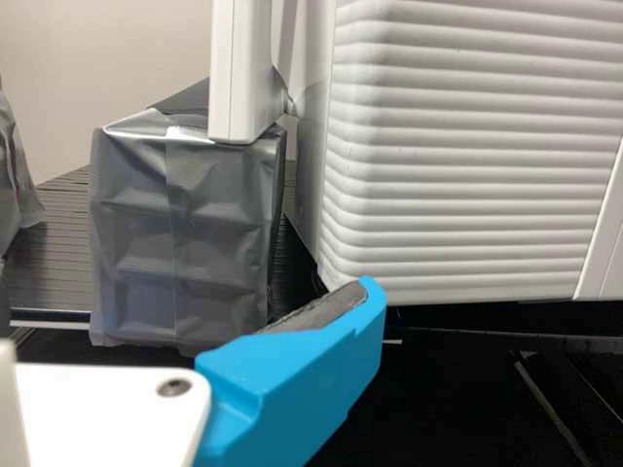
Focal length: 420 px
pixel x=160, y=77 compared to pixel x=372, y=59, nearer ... pixel x=372, y=59
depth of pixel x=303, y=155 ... 27 cm
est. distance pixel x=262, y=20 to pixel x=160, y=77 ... 59 cm
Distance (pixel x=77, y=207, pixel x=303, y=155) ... 30 cm
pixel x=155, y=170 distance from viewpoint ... 20 cm
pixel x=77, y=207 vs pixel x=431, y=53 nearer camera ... pixel x=431, y=53
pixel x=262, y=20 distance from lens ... 19 cm
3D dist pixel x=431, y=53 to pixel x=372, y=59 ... 2 cm
